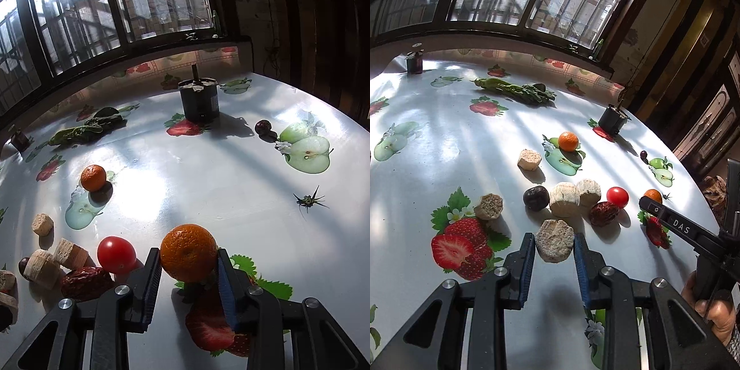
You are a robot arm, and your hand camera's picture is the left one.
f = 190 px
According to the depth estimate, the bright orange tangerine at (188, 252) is 104 millimeters from the camera.
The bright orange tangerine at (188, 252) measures 33 millimeters across.
